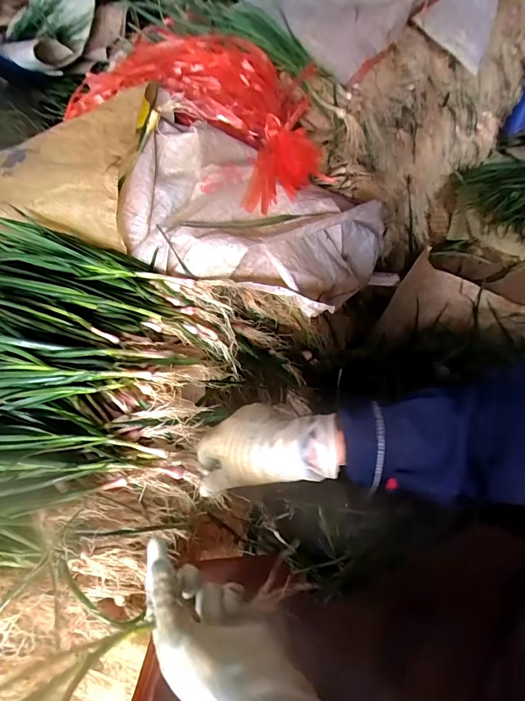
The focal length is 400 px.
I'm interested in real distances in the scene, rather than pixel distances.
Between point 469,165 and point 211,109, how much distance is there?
4.356 feet

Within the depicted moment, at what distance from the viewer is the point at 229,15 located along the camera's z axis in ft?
2.41

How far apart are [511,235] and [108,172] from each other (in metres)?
1.25

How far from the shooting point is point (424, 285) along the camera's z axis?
111.8 centimetres

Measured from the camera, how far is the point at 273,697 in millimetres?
241

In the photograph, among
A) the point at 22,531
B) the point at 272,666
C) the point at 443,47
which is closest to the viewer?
the point at 272,666

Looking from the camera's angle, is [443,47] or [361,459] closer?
[361,459]

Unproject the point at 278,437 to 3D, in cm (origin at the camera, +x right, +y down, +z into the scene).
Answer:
(1.5, 8.6, 39.7)

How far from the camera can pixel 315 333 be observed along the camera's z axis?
68.5 centimetres

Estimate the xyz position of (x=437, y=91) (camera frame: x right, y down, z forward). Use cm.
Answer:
(45.9, -68.1, 105.4)

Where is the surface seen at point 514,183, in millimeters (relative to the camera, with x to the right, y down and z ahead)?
(876, -579, 1392)

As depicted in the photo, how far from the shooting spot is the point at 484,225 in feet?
4.33

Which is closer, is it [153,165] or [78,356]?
[78,356]

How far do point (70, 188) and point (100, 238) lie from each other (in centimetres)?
7.6

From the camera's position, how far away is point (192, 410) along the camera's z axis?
497 mm

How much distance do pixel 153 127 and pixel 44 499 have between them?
477 millimetres

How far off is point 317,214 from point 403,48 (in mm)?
595

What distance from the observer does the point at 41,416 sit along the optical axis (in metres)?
0.46

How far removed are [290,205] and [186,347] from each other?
249mm

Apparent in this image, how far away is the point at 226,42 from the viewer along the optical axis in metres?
0.68

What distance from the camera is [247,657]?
0.26 meters

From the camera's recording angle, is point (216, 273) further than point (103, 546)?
Yes

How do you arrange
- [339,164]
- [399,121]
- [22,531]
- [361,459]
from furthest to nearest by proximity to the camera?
1. [399,121]
2. [339,164]
3. [22,531]
4. [361,459]
